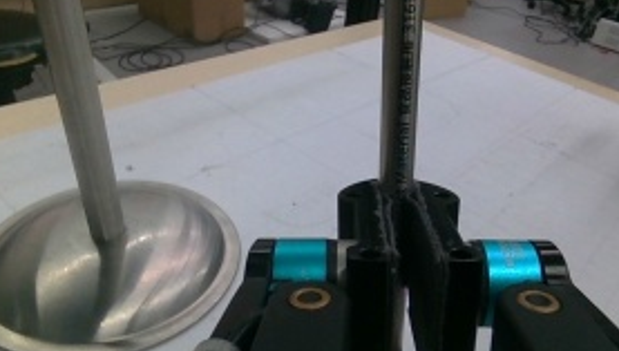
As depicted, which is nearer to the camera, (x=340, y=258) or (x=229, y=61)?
(x=340, y=258)

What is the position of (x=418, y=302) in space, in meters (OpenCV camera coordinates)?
(0.020, 0.023, 0.087)

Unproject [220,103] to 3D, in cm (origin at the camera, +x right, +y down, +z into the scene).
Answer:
(-8.4, -6.8, 47.5)

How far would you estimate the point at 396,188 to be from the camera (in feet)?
0.35

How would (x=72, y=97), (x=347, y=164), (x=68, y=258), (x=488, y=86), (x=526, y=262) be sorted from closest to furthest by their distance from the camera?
(x=526, y=262) < (x=72, y=97) < (x=68, y=258) < (x=347, y=164) < (x=488, y=86)

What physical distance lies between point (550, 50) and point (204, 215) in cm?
319.9

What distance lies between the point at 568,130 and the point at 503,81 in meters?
0.12

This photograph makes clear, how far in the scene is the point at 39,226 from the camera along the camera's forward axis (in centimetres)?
30.1

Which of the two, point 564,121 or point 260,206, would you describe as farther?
point 564,121

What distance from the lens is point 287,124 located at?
1.487 feet

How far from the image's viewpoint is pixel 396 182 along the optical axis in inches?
4.22

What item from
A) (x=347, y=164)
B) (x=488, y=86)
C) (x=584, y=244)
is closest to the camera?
(x=584, y=244)

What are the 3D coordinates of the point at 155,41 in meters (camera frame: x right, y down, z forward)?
(-0.720, -0.629, 2.375)

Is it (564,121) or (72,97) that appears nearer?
(72,97)

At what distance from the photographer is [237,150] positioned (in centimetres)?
40.7

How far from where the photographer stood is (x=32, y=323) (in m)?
0.24

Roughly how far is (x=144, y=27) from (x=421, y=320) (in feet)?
8.77

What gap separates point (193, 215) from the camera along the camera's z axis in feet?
1.07

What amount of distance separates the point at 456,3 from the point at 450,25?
0.707 ft

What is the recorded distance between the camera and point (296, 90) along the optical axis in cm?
51.4

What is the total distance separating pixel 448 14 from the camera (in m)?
3.31

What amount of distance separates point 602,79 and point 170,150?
2.91m

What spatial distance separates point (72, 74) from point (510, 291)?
0.21m
